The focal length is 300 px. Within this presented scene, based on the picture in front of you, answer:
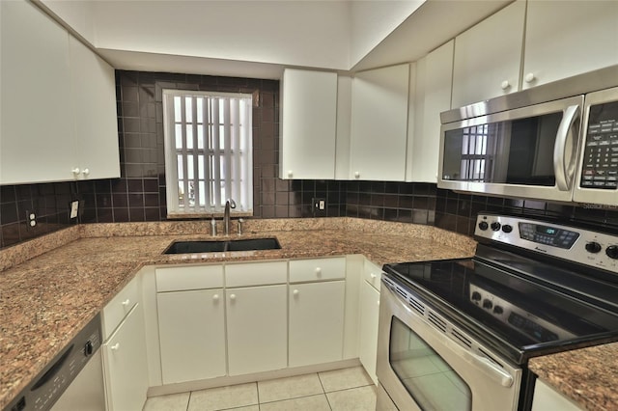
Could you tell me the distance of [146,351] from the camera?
1722 mm

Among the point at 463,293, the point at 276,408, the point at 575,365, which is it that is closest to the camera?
the point at 575,365

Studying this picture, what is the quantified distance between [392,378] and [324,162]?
1414mm

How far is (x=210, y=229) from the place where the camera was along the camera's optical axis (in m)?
2.34

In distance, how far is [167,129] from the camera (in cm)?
224

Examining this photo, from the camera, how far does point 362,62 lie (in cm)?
196

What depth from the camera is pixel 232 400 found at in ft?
5.96

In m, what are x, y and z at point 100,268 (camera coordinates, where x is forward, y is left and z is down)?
(1.54, 1.08, 0.33)

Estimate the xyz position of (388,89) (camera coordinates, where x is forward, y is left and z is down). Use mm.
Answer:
(2061, -555, -811)

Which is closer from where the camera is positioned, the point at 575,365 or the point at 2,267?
the point at 575,365

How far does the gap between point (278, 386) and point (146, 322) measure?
930 mm

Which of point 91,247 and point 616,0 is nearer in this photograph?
point 616,0

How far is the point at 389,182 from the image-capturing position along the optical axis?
2395 mm

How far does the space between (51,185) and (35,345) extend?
1.32m

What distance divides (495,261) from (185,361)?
1.89m

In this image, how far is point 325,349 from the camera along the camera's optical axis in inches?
79.6

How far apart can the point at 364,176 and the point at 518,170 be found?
1.06 m

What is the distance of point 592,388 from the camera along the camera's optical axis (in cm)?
71

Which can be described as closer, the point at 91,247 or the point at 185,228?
the point at 91,247

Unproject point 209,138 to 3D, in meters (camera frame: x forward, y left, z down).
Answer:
(2.31, 0.78, -0.52)

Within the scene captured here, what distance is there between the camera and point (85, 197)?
7.00 ft

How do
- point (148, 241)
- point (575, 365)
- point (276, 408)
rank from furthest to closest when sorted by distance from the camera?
point (148, 241), point (276, 408), point (575, 365)

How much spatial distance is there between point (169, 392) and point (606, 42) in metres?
2.65
